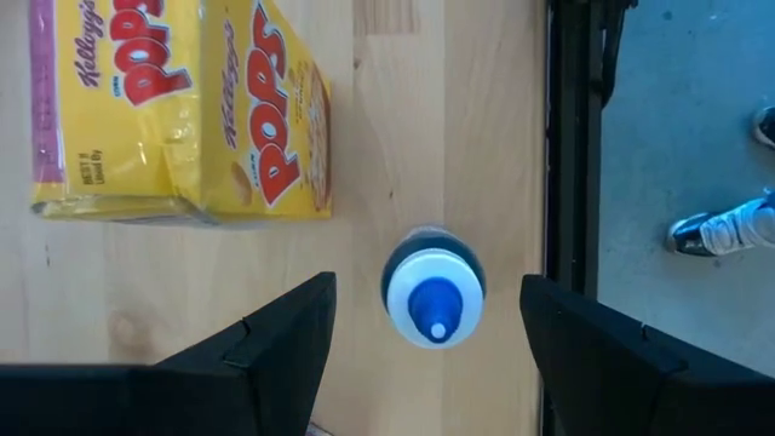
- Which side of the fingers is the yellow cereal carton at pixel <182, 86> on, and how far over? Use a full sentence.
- Laterally, the yellow cereal carton at pixel <182, 86> lies away from the gripper tips by 54 millimetres to the left.
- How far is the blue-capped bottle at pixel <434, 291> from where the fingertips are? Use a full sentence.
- The separation between the fingertips and the blue-capped bottle at pixel <434, 291> measures 5 millimetres.
